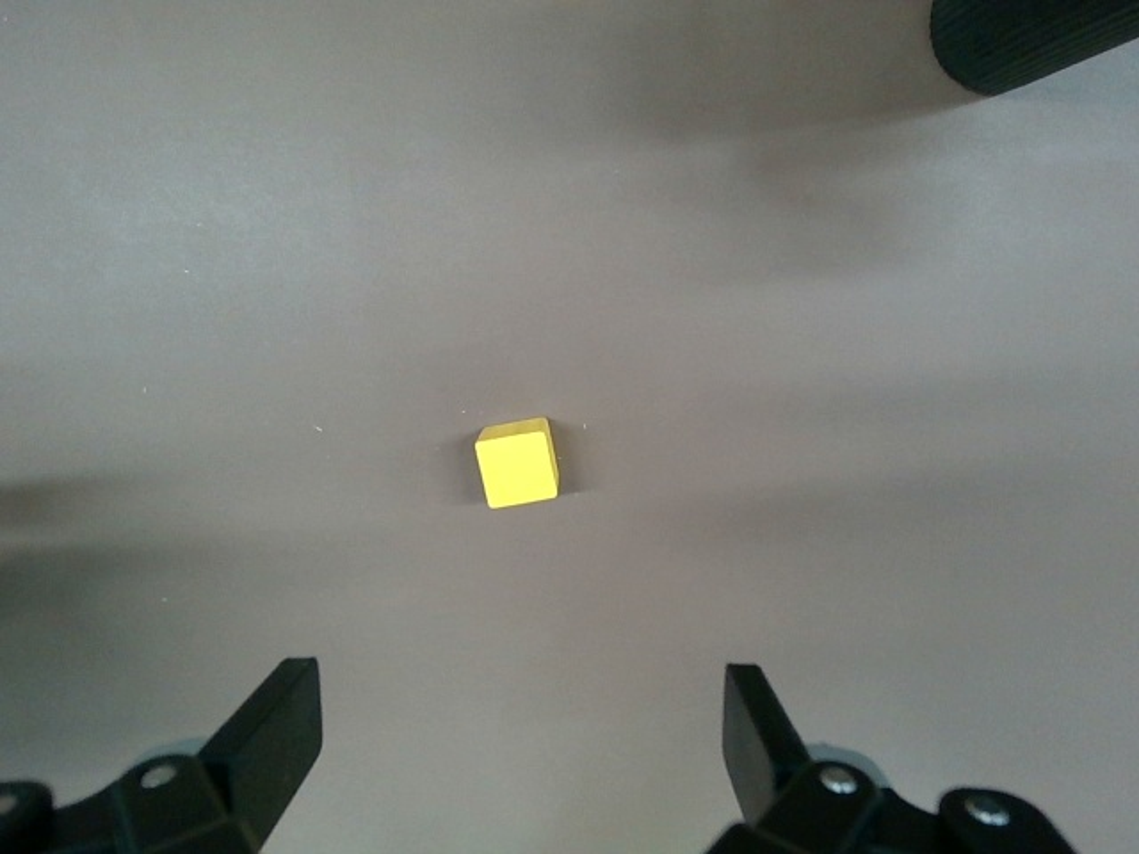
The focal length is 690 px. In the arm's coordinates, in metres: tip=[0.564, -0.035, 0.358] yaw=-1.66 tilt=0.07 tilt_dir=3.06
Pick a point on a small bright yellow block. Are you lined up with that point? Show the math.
Small bright yellow block: at (516, 452)
Going straight down, the gripper lands at: (554, 418)
Gap right in the picture ≈ -0.025 m
Gap up in the picture ≈ -0.015 m
Picture right, in the arm's axes = (cos(yaw), sin(yaw)) = (cos(-1.66), sin(-1.66)) = (-0.089, -0.996)
Picture up, in the arm's axes = (-sin(yaw), cos(yaw)) = (0.996, -0.089)
Move = gap right * picture right + gap up * picture up = -0.025 * (-0.089, -0.996) + (-0.015) * (0.996, -0.089) = (-0.013, 0.026) m
Target = tip + move = (0.564, -0.035) + (-0.013, 0.026) = (0.551, -0.009) m
Distance to move = sqrt((-0.013)^2 + 0.026^2) = 0.029 m
Lined up (within 0.02 m)? 0.029 >= 0.02, so no
